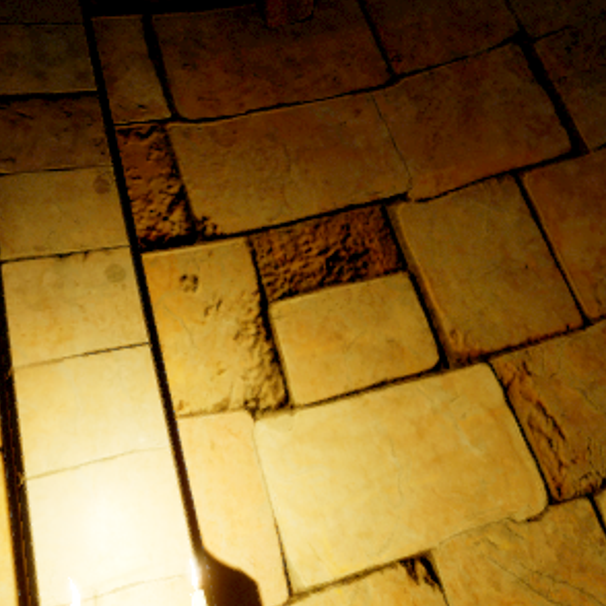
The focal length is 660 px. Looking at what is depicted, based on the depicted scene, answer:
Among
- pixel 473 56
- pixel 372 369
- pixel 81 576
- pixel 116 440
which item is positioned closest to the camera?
pixel 81 576

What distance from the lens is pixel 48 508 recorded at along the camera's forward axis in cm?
205

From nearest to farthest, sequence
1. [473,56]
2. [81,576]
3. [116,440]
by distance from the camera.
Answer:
1. [81,576]
2. [116,440]
3. [473,56]

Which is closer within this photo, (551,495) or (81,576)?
(81,576)

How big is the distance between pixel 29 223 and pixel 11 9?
3.44ft

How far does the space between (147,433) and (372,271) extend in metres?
1.13

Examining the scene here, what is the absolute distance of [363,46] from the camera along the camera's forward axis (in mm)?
3113

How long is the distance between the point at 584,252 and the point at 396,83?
110 cm

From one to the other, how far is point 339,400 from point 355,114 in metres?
1.30

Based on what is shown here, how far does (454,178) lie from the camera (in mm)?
2920

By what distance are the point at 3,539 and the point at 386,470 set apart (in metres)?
1.32

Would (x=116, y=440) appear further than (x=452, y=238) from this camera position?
No

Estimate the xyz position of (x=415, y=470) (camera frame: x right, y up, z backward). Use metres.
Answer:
(0.39, -0.59, -2.56)

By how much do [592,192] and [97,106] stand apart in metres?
2.10

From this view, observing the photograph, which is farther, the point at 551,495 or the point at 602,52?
the point at 602,52

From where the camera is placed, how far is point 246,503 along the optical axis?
238cm

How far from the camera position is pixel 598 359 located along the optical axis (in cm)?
271

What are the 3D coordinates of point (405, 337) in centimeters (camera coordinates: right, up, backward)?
(39, -11, -271)

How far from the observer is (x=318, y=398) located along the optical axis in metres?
2.58

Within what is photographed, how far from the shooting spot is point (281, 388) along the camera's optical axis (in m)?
2.55

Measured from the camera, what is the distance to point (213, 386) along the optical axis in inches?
97.7

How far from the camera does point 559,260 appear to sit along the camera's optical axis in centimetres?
281

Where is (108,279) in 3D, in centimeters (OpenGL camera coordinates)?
(-72, 10, -235)
